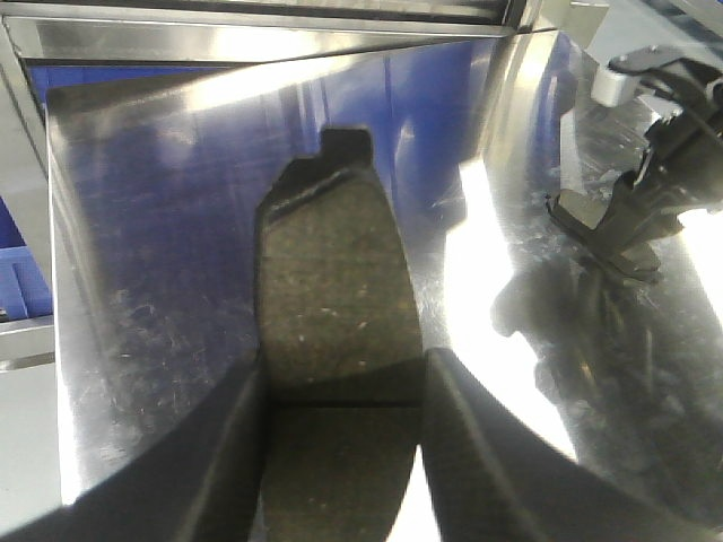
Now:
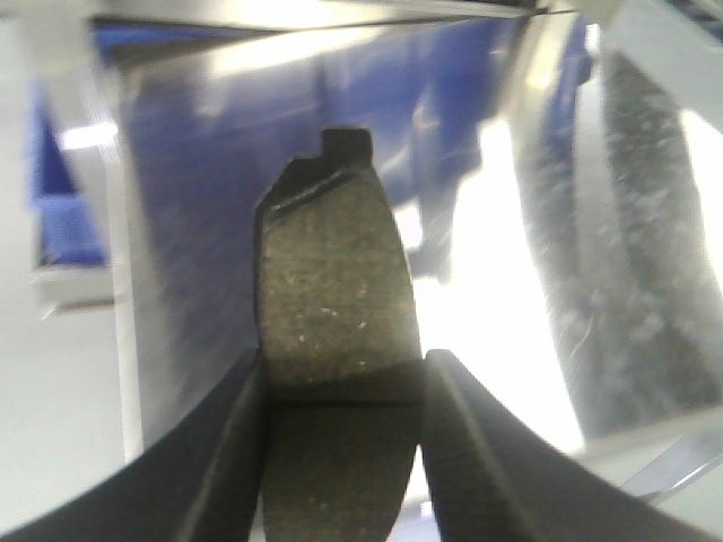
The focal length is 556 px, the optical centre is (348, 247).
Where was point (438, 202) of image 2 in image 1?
[425, 256]
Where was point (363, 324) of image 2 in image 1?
moved
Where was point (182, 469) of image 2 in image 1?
on the gripper
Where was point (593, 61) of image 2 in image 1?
[580, 85]
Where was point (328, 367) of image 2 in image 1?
moved
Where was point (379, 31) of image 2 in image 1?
[353, 59]
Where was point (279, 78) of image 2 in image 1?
[247, 116]
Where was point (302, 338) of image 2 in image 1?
moved
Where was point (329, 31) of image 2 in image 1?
[300, 59]
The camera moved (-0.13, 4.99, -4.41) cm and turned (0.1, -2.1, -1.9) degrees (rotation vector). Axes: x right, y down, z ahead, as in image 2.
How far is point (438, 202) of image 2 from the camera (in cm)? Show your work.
Match in image 1: (425, 256)
Lens distortion: small
Without the rotation = (425, 256) rotated by (-0.1, 2.1, 1.9) degrees = (446, 260)
Shift in y = 260 − 202 = 58 px
Pixels from centre = 260 − 247 = 13 px
Depth = (focal length × move down − pixels from centre × move ahead) / shift = (556 × 4.99 − 13 × (-4.41)) / 58 = (2774.44 − (-57.33)) / 58 = 2831.77 / 58 = 48.8 cm
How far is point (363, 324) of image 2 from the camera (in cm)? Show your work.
Match in image 1: it moved, so can't triangulate
Depth ≈ 11.2 cm
